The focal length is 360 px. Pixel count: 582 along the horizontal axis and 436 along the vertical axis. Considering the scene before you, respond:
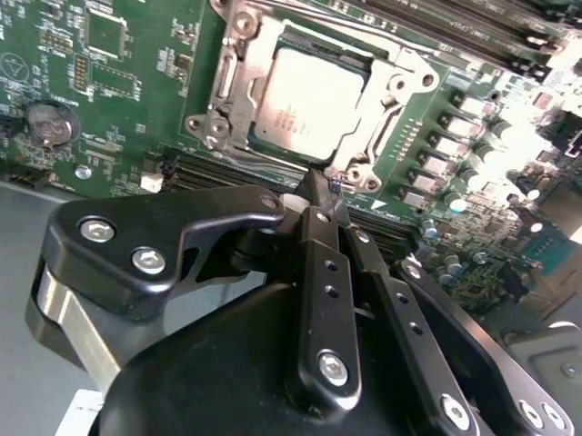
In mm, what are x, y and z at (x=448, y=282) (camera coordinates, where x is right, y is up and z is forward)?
(99, -41, 223)

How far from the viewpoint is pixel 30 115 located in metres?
0.169

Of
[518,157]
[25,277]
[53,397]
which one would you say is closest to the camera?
[53,397]

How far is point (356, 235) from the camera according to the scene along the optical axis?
125mm

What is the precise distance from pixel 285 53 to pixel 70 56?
9.8 centimetres

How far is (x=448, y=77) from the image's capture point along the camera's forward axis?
15.7 cm

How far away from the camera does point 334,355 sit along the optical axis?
6.6cm

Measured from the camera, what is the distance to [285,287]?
0.089 metres

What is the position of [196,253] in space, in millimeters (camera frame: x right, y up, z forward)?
(-24, -10, 94)

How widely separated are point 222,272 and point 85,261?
0.046 metres

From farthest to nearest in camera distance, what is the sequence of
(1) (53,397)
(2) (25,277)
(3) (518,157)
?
1. (3) (518,157)
2. (2) (25,277)
3. (1) (53,397)

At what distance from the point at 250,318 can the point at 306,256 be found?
0.024 meters

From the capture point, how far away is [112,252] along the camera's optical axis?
2.72 inches

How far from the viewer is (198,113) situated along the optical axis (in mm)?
171

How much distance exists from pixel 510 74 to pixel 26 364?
224 millimetres

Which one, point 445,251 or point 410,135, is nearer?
point 410,135

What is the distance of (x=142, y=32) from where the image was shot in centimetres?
15.3

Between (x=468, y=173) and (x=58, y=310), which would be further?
(x=468, y=173)

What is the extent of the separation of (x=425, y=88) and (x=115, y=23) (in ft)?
0.450

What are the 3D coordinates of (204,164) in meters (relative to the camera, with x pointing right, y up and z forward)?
(-0.044, 0.026, 0.184)

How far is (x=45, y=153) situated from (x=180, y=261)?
0.158 metres

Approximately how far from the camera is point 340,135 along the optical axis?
0.167 m

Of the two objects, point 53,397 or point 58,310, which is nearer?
point 58,310
